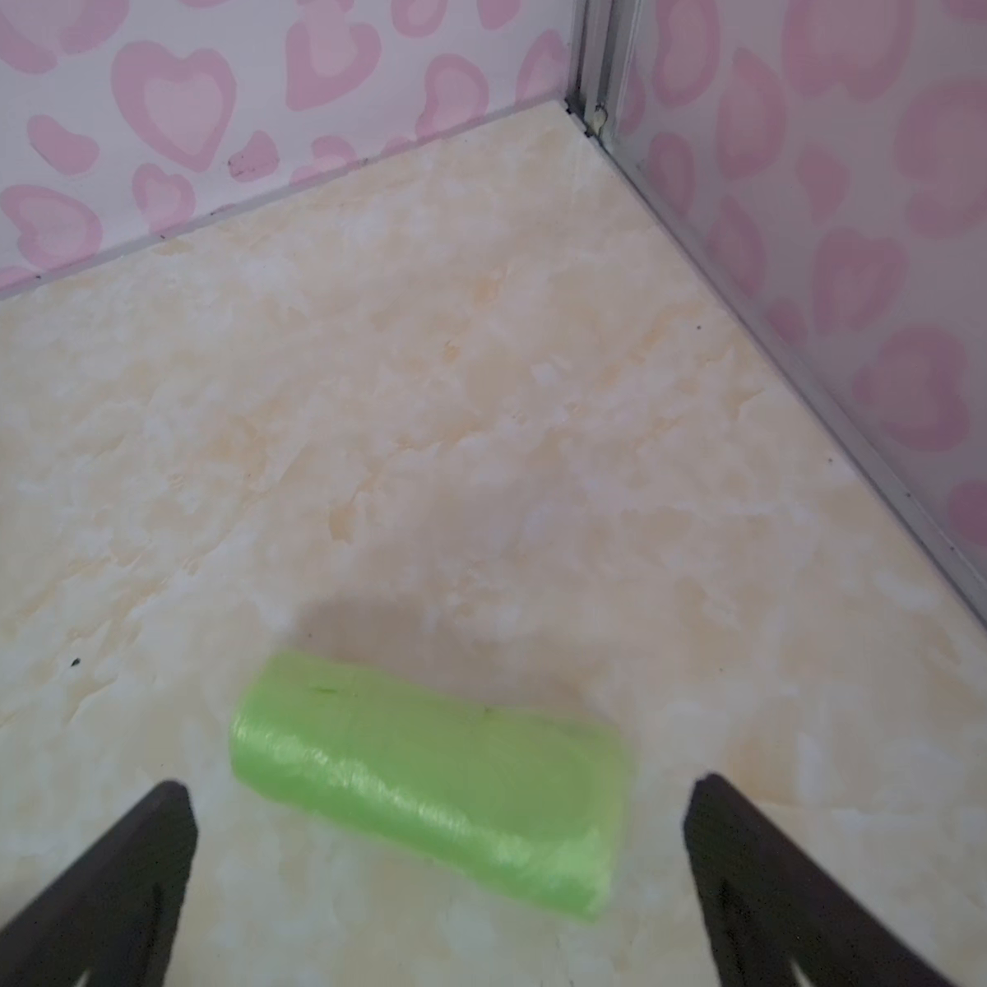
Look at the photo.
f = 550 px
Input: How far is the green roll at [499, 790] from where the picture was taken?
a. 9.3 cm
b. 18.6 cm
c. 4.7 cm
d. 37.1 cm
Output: b. 18.6 cm
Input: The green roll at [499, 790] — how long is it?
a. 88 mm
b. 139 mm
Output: b. 139 mm
